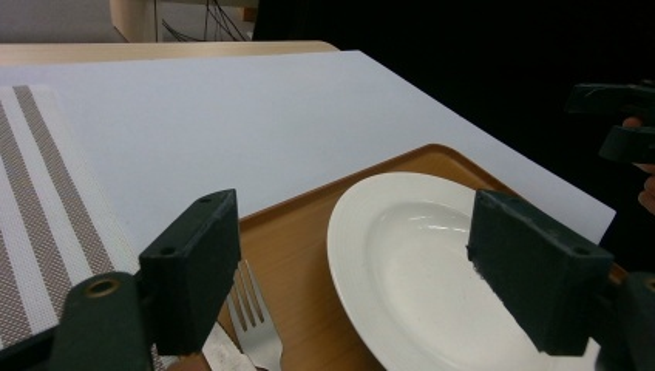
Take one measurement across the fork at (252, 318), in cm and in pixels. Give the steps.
Real size ≈ 2.1 cm
Edges: (234, 326), (267, 313)
Apparent size = √((267 − 234)² + (326 − 313)²) = 35 px
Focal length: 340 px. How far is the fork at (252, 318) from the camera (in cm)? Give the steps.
Distance from the camera = focal length × real size ÷ apparent size = 340 × 2.1 ÷ 35 = 20.4 cm
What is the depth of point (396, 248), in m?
0.281
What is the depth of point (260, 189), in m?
0.307
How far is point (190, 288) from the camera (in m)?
0.067
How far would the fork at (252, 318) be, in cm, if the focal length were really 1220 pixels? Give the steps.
Distance from the camera = focal length × real size ÷ apparent size = 1220 × 2.1 ÷ 35 = 73.2 cm
